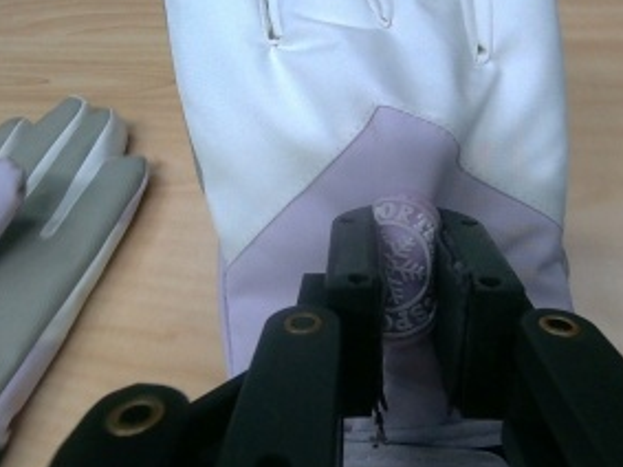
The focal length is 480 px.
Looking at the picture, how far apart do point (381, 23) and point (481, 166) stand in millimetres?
42

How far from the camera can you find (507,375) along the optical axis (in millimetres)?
75

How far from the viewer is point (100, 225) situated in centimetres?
24.3

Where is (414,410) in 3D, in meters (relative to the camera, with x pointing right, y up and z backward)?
(0.019, -0.033, -0.087)

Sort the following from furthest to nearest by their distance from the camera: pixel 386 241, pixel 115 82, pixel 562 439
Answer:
pixel 115 82 → pixel 386 241 → pixel 562 439

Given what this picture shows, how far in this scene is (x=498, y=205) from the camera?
0.382 feet

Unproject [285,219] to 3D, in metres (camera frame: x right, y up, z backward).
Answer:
(-0.006, 0.003, -0.114)

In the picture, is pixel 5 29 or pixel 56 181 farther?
pixel 5 29

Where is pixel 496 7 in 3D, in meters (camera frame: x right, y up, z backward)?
(0.045, 0.055, -0.112)

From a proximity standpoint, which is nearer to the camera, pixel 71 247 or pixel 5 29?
pixel 71 247

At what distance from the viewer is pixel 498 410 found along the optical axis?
0.251 feet

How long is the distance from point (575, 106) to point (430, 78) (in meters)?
0.169

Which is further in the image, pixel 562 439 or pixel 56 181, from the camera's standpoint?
pixel 56 181

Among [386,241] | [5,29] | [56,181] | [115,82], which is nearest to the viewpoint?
[386,241]

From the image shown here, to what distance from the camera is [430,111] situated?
4.10 inches

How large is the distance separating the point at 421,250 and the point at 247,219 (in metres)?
0.049

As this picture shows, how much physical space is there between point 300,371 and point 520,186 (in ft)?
0.273

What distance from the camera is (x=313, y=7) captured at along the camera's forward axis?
11.3 cm

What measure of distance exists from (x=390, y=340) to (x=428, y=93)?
55 mm

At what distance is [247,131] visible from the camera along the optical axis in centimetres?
12.0

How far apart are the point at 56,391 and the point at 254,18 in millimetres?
192

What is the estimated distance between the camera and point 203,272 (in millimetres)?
238

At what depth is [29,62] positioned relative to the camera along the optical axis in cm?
35.8
